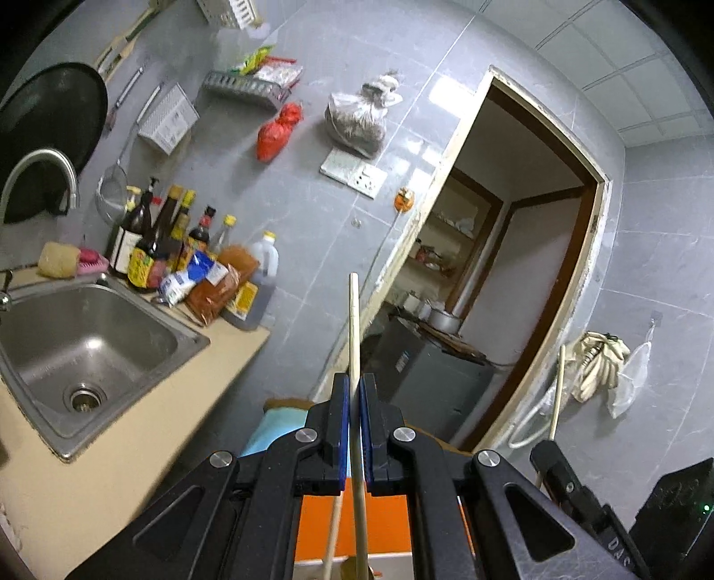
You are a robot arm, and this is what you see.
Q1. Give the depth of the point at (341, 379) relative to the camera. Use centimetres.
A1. about 11.4cm

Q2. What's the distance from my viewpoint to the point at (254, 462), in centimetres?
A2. about 6.9cm

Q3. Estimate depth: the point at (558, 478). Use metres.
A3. about 0.101m

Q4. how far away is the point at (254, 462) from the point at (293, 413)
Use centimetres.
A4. about 41.1cm

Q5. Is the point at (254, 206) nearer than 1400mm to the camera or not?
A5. yes

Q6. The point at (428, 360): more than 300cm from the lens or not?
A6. no

